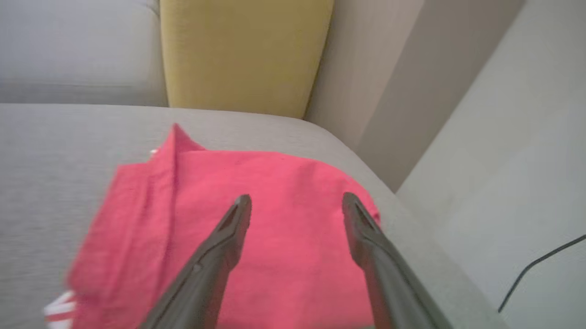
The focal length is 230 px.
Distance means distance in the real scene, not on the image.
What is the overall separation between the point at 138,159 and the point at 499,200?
2.029ft

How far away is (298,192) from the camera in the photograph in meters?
0.190

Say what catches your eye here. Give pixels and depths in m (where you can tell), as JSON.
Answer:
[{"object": "pale wall", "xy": [504, 137], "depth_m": 0.424}, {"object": "dark cable", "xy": [526, 269]}, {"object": "garment", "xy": [257, 219], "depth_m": 0.165}]

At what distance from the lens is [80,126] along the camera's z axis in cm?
24.0

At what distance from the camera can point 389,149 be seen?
50.1cm

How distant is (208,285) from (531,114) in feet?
1.900

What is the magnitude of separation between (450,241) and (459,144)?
0.755 ft

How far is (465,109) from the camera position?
47.1cm

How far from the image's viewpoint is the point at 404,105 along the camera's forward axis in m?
0.429

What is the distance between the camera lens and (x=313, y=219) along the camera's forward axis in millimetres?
178

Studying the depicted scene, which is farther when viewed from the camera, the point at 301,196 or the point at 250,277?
the point at 301,196

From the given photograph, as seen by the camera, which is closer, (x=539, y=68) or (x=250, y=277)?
(x=250, y=277)

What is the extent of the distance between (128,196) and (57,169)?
100 millimetres

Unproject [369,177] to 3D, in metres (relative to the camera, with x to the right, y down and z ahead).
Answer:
(0.107, -0.008, 0.318)

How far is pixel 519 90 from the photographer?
39.4cm

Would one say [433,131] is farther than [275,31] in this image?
Yes

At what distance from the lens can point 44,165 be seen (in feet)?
0.597

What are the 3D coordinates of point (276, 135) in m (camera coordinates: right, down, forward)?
(-0.027, -0.075, 0.358)
